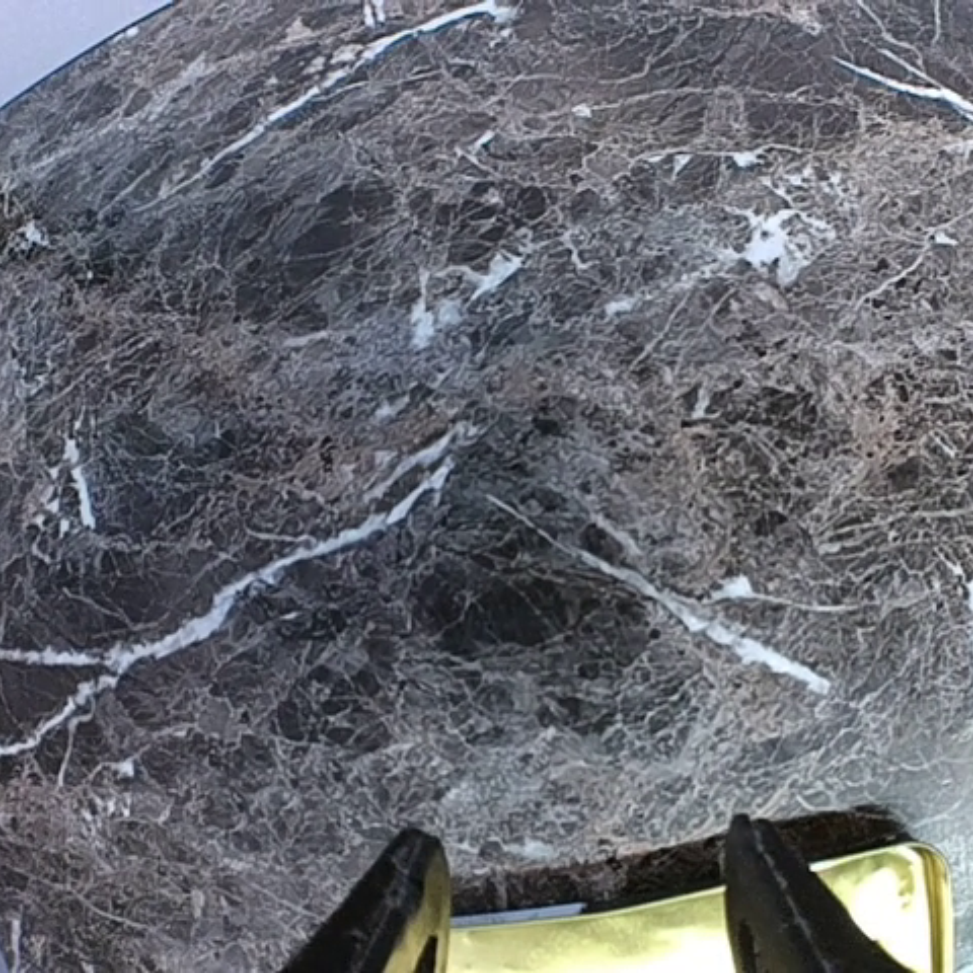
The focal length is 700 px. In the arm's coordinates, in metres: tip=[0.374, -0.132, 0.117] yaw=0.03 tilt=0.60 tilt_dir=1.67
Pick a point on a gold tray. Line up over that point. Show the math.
Gold tray: at (896, 892)
Spot straight below the gripper: (602, 738)
Error right in the image ≈ 0.092 m
Error up in the image ≈ -0.058 m
Image right, in the arm's axes = (cos(yaw), sin(yaw)) = (cos(0.03), sin(0.03)) = (1.000, 0.030)
Image up, in the arm's axes = (-sin(yaw), cos(yaw)) = (-0.030, 1.000)
Move = error right * image right + error up * image up = 0.092 * (1.000, 0.030) + (-0.058) * (-0.030, 1.000) = (0.094, -0.055) m
Target = tip + move = (0.374, -0.132) + (0.094, -0.055) = (0.468, -0.187) m
Length of the move = sqrt(0.094^2 + (-0.055)^2) = 0.109 m
Lined up to begin with (within 0.02 m)? 0.109 >= 0.02, so no
